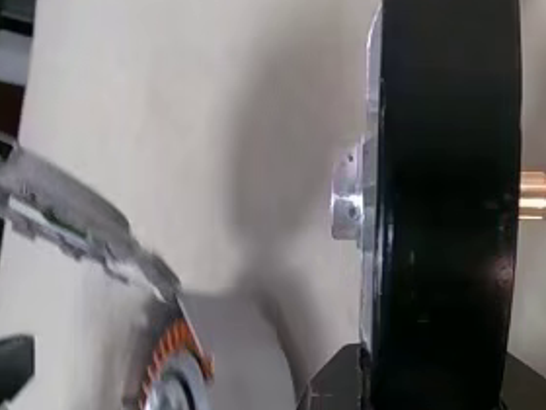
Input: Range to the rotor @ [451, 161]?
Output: 3 in
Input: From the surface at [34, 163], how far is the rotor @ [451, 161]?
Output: 6 in
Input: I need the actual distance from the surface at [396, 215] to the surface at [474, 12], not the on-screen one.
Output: 1 in
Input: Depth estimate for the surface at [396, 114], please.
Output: 3 in
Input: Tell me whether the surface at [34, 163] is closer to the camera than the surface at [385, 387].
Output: no
